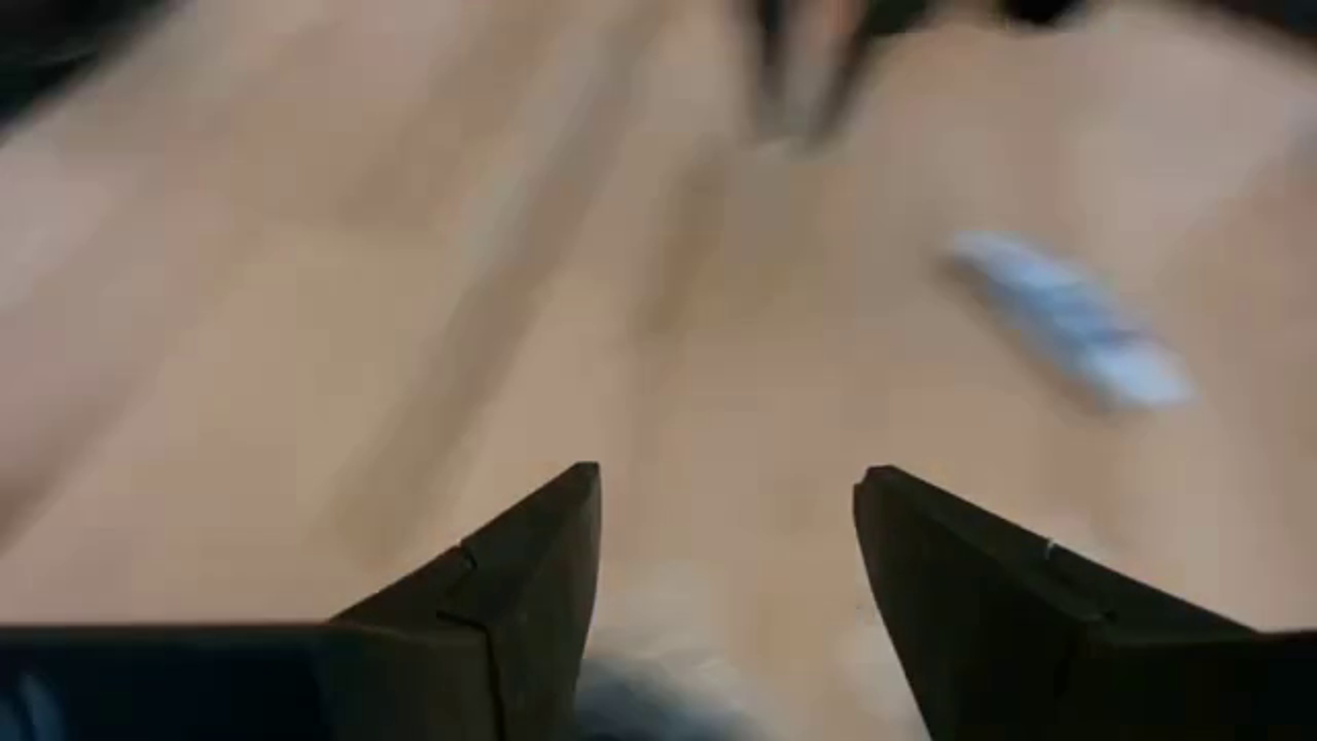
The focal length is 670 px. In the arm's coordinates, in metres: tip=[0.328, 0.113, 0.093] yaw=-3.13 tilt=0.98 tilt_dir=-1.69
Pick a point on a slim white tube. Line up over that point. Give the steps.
Slim white tube: pixel (1071, 320)
Spot straight below the gripper: (634, 637)
Offset right in the image ≈ 0.170 m
Offset up in the image ≈ 0.126 m
Image right, in the arm's axes = (cos(yaw), sin(yaw)) = (cos(-3.13), sin(-3.13)) = (-1.000, -0.012)
Image up, in the arm's axes = (-sin(yaw), cos(yaw)) = (0.012, -1.000)
Move = offset right × image right + offset up × image up = 0.170 × (-1.000, -0.012) + 0.126 × (0.012, -1.000) = (-0.168, -0.128) m
Goal = tip + move = (0.328, 0.113) + (-0.168, -0.128) = (0.160, -0.015) m
Length of the move = √((-0.168)² + (-0.128)²) = 0.211 m
Lined up before moving (within 0.02 m)? 0.211 ≥ 0.02, so no
